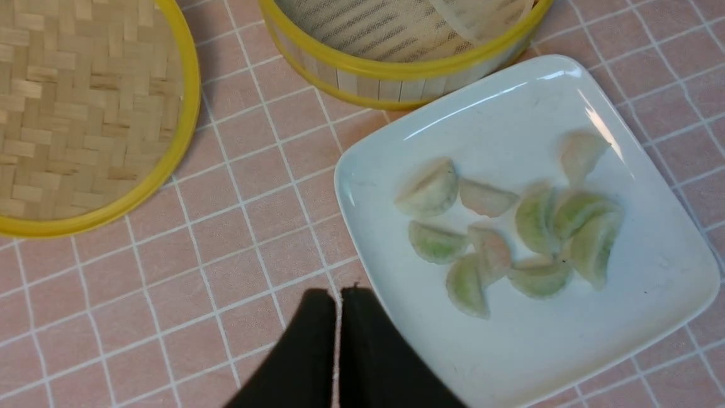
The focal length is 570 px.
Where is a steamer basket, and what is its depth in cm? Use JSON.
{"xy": [393, 85], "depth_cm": 45.3}
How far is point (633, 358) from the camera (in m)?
0.429
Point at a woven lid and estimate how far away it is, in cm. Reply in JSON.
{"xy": [52, 67], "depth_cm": 49.4}
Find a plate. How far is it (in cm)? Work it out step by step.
Position in the image: (511, 358)
Edge pixels: (443, 97), (599, 371)
Size in pixels = √((599 - 443)² + (371 - 97)²) = 315 px
Actual size ≈ 24.0 cm
Distance = focal length · actual size / size in pixels = 570 · 24.0 / 315 = 43.4 cm
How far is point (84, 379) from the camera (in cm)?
44.9
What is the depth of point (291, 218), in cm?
47.3
